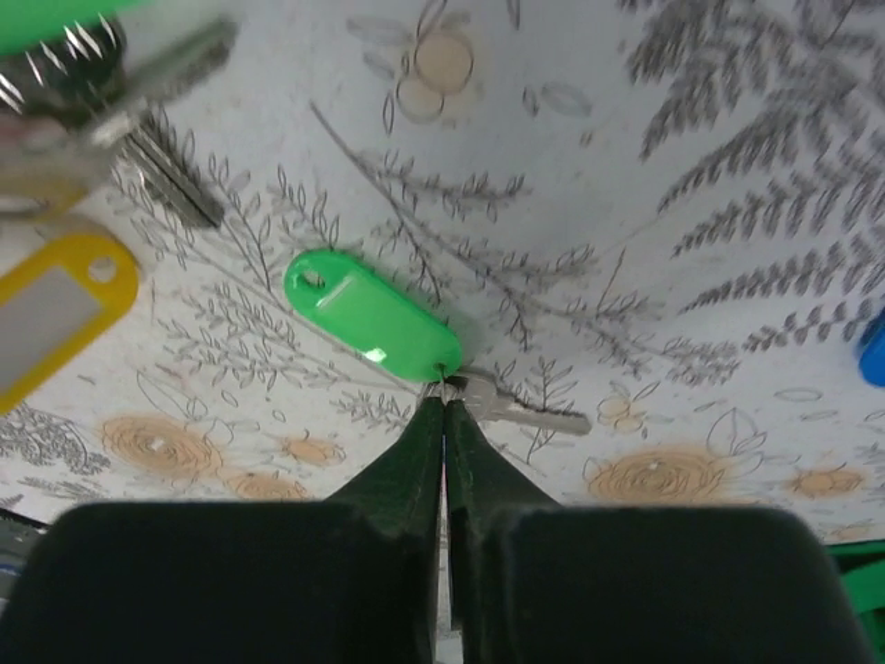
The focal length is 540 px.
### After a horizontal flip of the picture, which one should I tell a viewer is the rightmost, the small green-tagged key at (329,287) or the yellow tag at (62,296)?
the yellow tag

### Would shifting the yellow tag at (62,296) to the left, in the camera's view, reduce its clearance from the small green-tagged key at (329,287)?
no

